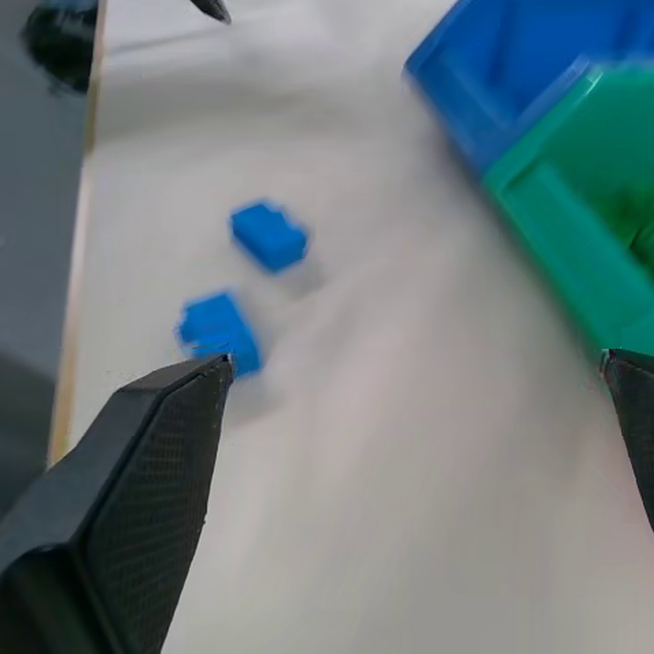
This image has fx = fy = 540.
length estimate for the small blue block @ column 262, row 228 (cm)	3
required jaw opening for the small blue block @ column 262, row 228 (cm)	2
